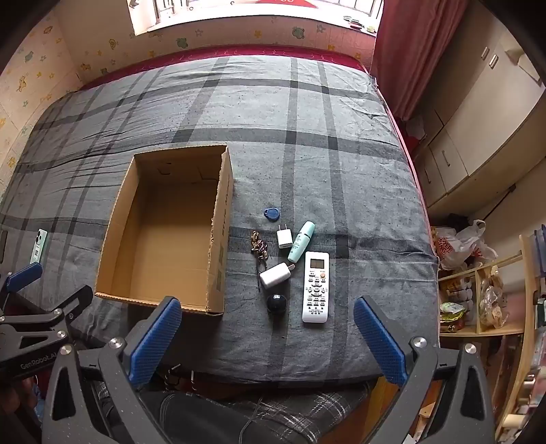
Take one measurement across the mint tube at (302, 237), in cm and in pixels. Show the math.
Actual size ≈ 9.1 cm
Opposite edges: (291, 261), (311, 221)
Size in the image = √((311 - 291)² + (261 - 221)²) = 45 px
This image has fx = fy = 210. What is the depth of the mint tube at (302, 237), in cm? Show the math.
Distance from the camera = focal length · actual size / size in the image = 210 · 9.1 / 45 = 42.5 cm
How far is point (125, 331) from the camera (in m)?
0.34
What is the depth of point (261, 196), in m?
0.46
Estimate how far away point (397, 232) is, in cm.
42.2
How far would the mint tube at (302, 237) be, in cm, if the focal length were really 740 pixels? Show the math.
Distance from the camera = focal length · actual size / size in the image = 740 · 9.1 / 45 = 149.6 cm
